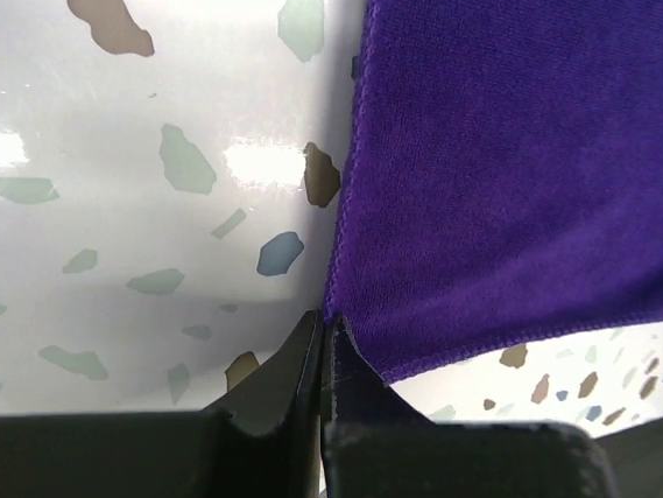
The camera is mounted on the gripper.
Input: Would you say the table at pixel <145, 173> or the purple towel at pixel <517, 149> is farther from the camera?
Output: The purple towel is further away.
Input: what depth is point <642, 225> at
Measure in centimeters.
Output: Roughly 20 cm.
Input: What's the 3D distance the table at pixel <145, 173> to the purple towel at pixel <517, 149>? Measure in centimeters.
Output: My estimate is 12 cm.
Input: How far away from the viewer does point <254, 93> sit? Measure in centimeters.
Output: It's 11 cm away.
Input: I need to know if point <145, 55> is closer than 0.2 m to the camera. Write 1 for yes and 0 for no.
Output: 1
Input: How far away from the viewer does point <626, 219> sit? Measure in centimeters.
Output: About 19 cm.
